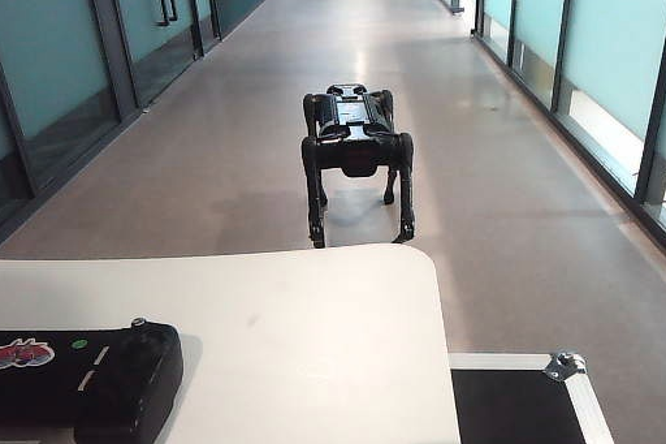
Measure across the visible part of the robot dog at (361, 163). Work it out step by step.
Actual size ≈ 29.3 cm
Edge pixels: (305, 167), (412, 161)
Size in the image = sqrt((412 - 305)^2 + (167 - 161)^2) = 107 px
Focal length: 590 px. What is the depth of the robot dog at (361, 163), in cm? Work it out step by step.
Distance = focal length * actual size / size in the image = 590 * 29.3 / 107 = 161.6 cm
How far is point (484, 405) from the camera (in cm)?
65.5
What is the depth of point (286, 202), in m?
2.273
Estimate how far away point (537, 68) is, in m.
3.226
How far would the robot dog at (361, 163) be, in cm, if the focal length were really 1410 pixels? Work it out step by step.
Distance = focal length * actual size / size in the image = 1410 * 29.3 / 107 = 386.1 cm
